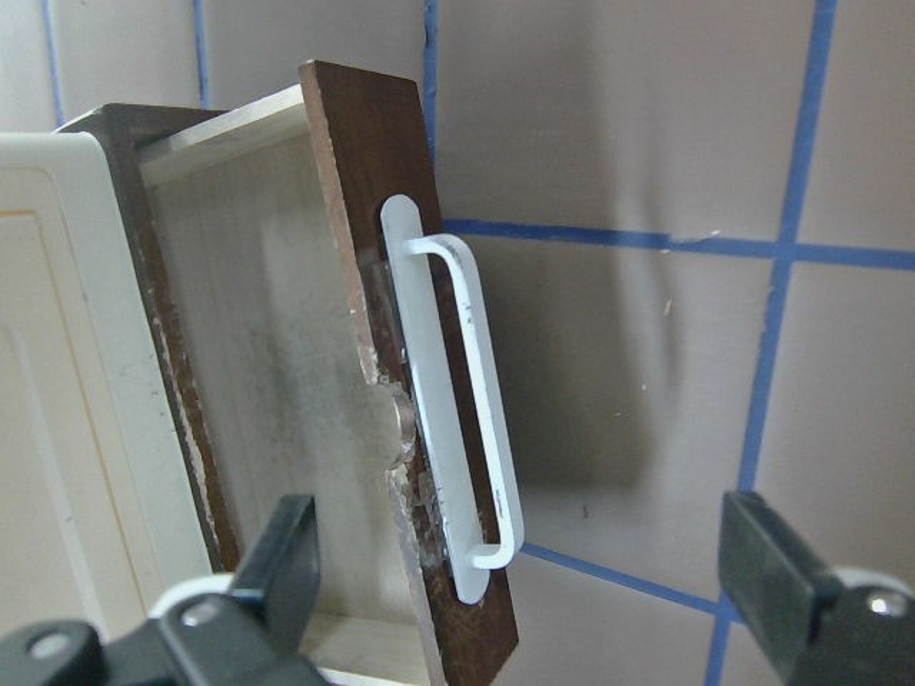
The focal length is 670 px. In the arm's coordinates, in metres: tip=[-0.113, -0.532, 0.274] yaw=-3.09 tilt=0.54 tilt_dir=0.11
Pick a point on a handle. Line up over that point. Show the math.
Handle: pixel (402, 225)
Where the gripper would land: (743, 309)
Offset right in the picture ≈ -0.123 m
Offset up in the picture ≈ 0.055 m
Picture right, in the arm's axes = (cos(yaw), sin(yaw)) = (cos(-3.09), sin(-3.09)) = (-0.999, -0.052)
Picture up, in the arm's axes = (-sin(yaw), cos(yaw)) = (0.052, -0.999)
Move = offset right * picture right + offset up * picture up = -0.123 * (-0.999, -0.052) + 0.055 * (0.052, -0.999) = (0.126, -0.049) m
Target = tip + move = (-0.113, -0.532) + (0.126, -0.049) = (0.013, -0.581) m
Length of the move = sqrt(0.126^2 + (-0.049)^2) = 0.135 m
Lined up already (within 0.02 m)? 0.135 >= 0.02, so no
